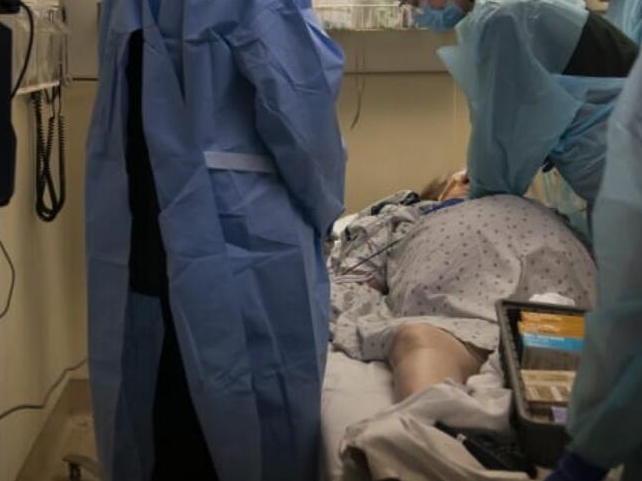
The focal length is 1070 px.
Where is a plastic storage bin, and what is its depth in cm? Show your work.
Pixel: (521, 418)
Edges: (515, 301), (543, 466)
Size in pixels = √((543 − 515)² + (466 − 301)²) = 167 px
Real size ≈ 30.5 cm
Distance = focal length × real size ÷ size in pixels = 1070 × 30.5 ÷ 167 = 195.4 cm
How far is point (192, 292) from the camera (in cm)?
211.0
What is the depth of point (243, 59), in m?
2.174
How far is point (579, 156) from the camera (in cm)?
280.3
